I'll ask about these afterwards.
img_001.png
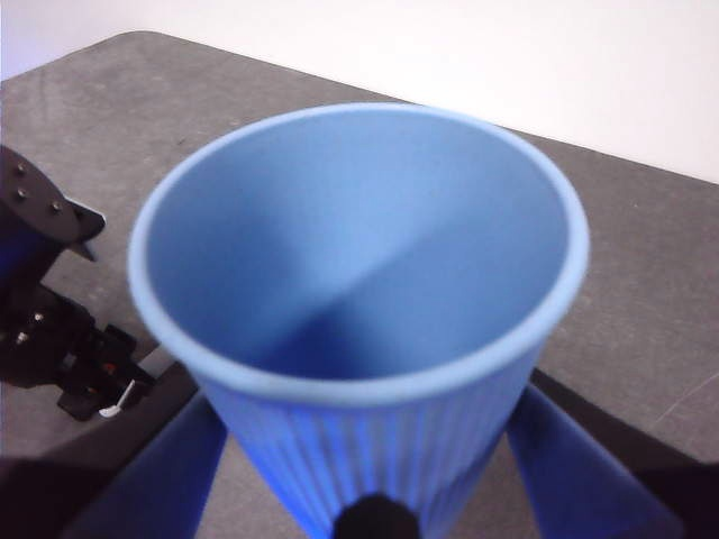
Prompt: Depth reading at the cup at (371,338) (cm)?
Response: about 14.7 cm

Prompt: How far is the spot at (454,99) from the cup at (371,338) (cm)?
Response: about 68.4 cm

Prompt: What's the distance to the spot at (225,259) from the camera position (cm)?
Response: about 10.8 cm

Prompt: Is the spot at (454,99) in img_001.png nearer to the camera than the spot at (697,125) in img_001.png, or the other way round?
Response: the spot at (697,125) in img_001.png

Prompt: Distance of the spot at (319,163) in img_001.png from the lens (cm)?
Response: about 11.5 cm

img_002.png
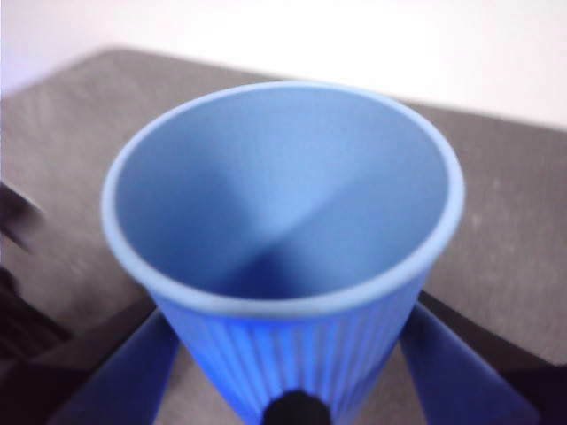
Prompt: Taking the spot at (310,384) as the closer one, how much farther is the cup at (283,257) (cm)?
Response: about 6.3 cm

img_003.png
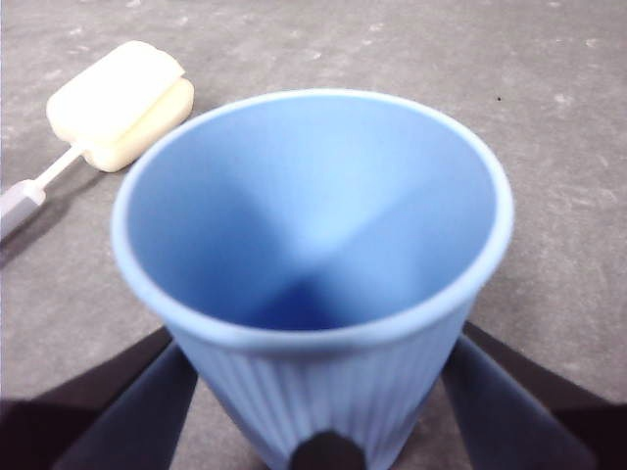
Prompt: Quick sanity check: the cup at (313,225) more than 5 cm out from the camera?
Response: yes

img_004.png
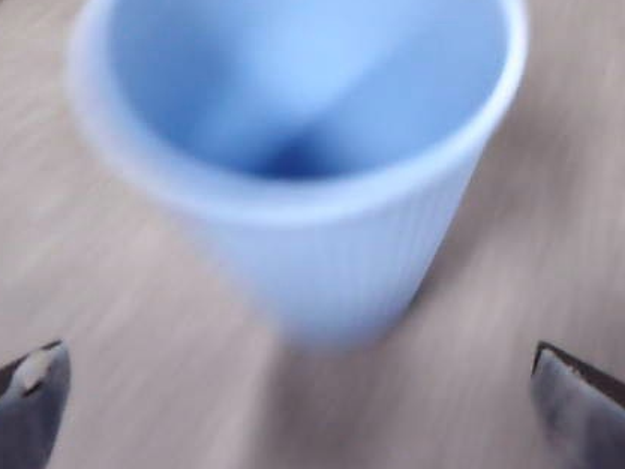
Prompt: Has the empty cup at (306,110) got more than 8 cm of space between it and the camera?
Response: yes

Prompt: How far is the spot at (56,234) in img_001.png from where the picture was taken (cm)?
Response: about 27.3 cm

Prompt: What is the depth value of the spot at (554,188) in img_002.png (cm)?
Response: about 52.5 cm

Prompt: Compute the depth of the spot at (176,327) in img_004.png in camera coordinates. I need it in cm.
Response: about 21.1 cm

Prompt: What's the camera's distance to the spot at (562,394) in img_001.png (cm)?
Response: about 10.7 cm

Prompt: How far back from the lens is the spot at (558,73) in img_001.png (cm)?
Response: about 67.2 cm

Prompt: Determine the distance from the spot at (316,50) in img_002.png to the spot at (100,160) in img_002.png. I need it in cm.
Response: about 41.1 cm

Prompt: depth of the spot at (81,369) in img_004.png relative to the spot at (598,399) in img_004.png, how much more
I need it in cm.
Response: about 9.8 cm

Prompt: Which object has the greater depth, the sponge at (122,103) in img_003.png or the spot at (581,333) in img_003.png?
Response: the sponge at (122,103) in img_003.png

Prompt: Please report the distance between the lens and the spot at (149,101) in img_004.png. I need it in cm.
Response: about 14.0 cm

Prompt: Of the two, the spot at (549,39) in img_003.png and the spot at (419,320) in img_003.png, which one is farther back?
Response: the spot at (549,39) in img_003.png

